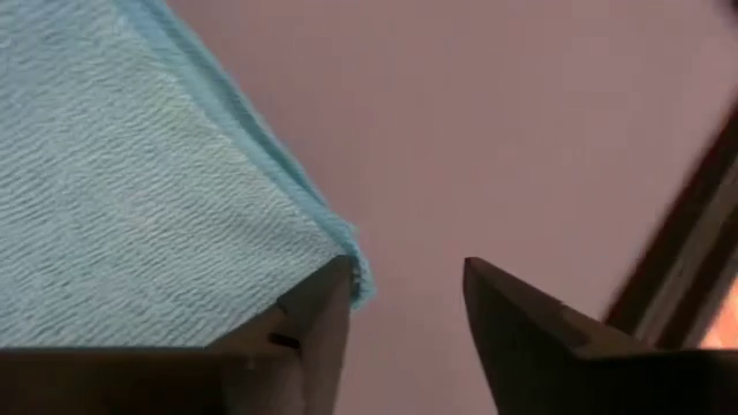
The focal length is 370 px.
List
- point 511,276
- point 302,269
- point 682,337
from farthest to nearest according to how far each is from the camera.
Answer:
1. point 682,337
2. point 302,269
3. point 511,276

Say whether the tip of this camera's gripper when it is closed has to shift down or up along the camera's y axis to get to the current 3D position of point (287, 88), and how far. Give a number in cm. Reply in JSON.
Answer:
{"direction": "up", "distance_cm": 6.4}

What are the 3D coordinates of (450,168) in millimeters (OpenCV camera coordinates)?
(36, -18, 169)

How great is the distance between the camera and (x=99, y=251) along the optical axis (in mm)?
107

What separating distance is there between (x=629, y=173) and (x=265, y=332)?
0.23m

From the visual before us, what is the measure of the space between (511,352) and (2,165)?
0.13 meters

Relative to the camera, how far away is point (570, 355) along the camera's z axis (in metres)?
0.06

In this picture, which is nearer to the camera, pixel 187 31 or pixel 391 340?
pixel 187 31

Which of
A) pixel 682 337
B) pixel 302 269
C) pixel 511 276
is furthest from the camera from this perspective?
pixel 682 337

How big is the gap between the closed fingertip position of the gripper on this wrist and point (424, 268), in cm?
5.7

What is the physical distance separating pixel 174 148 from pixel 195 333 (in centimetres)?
5.7

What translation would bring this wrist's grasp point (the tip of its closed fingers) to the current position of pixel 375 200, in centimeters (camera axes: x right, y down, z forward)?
(-0.8, -2.2, 4.6)

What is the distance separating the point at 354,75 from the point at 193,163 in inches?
2.85

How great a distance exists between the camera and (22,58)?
0.318 ft

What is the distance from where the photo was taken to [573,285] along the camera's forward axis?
0.20m

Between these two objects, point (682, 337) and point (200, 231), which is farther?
point (682, 337)

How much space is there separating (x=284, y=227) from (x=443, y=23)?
0.12 metres

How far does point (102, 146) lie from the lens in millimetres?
106

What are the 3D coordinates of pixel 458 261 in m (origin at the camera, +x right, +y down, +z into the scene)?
(0.040, 0.024, 0.170)

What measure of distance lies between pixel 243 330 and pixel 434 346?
0.400 feet

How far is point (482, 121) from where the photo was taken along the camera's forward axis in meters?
0.17

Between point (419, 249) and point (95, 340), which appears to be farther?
point (419, 249)

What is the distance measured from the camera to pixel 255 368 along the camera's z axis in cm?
4.0

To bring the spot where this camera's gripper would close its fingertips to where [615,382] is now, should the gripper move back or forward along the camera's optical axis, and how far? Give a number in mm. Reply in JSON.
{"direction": "back", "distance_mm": 60}

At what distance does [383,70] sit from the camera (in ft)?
0.51

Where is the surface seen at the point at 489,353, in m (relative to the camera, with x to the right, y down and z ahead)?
(0.028, 0.034, 0.087)

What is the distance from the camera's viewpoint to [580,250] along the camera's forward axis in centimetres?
19.8
